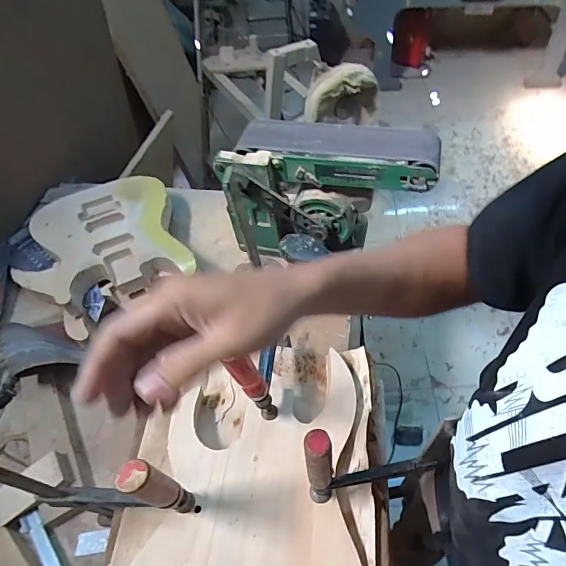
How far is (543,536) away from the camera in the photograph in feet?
0.842

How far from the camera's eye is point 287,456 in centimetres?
53.4

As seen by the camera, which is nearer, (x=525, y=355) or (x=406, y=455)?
(x=525, y=355)

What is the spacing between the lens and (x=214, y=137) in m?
2.089

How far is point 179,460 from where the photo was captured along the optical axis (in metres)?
0.528

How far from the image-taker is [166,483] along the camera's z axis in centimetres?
43.4

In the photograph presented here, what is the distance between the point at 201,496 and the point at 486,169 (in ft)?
7.959

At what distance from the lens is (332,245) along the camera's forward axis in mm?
902

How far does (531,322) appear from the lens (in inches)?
10.04

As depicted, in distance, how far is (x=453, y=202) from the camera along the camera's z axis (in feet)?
6.721

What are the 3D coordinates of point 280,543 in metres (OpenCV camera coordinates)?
(-0.002, 0.322, 0.471)

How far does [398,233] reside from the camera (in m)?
1.910

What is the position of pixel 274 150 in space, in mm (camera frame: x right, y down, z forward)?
(-9, -253, 790)

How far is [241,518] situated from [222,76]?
5.457ft

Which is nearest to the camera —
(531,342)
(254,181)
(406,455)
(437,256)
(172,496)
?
(531,342)

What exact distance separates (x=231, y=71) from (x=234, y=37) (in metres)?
0.388

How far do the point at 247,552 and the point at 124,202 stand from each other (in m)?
0.796

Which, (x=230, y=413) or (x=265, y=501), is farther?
(x=230, y=413)

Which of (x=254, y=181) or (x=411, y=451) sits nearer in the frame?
(x=254, y=181)

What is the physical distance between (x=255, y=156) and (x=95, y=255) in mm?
391

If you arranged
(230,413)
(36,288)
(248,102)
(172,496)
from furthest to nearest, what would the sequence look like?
(248,102), (36,288), (230,413), (172,496)

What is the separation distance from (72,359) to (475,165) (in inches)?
91.67

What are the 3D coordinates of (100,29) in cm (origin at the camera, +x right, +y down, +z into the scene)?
(-58.3, -83.4, 147.8)
